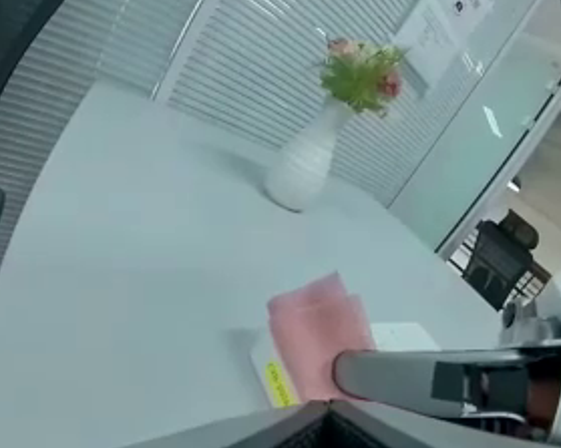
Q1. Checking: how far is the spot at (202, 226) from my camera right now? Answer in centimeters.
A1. 34.4 centimeters

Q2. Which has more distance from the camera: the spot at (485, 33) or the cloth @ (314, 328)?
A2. the spot at (485, 33)

